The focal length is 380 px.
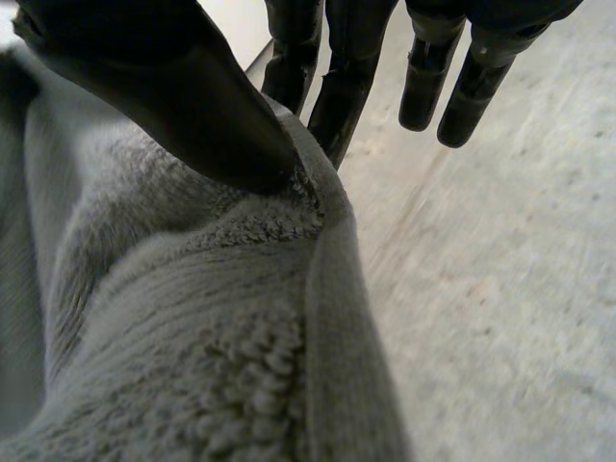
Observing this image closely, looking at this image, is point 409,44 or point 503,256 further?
point 409,44

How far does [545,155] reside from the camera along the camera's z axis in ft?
2.034

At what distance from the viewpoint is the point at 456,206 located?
2.077ft

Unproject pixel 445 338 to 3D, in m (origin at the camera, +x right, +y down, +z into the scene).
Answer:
(0.203, 0.160, 0.546)

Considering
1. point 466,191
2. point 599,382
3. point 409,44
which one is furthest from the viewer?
point 409,44

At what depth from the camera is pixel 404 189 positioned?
68.0 cm

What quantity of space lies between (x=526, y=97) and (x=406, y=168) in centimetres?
24.9

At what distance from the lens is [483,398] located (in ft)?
1.628

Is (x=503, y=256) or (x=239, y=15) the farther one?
(x=239, y=15)

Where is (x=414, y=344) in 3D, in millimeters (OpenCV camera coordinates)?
(161, 171, 556)

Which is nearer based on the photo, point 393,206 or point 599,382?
point 599,382

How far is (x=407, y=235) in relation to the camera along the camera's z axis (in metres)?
0.638

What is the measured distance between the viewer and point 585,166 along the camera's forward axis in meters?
0.587

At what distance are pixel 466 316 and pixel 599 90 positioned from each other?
456 mm

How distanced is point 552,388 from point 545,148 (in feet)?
1.236

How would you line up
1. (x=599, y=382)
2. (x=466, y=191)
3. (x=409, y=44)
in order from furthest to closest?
(x=409, y=44), (x=466, y=191), (x=599, y=382)

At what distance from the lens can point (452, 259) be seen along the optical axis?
594 mm

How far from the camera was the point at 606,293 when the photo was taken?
504 mm

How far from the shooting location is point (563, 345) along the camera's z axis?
1.620 ft

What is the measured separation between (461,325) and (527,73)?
1.623 feet

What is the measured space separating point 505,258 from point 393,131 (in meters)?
0.325

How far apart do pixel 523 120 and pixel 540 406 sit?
46.3 centimetres

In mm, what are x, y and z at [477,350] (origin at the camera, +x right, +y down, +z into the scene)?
(241, 171, 524)
